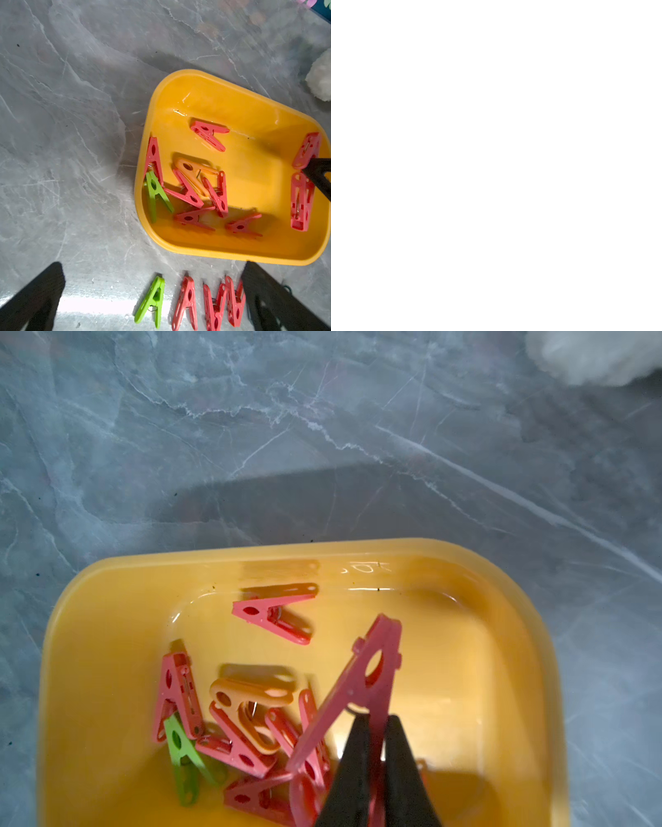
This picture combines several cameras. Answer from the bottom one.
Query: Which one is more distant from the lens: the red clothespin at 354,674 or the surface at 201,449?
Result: The surface at 201,449
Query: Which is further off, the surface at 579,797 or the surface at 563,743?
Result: The surface at 579,797
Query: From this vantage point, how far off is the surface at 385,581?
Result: 16.4 centimetres
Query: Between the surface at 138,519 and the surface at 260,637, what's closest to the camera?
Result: The surface at 260,637
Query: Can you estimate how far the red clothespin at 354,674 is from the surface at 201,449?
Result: 20.4 centimetres
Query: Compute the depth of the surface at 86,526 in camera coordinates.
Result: 26.2 centimetres
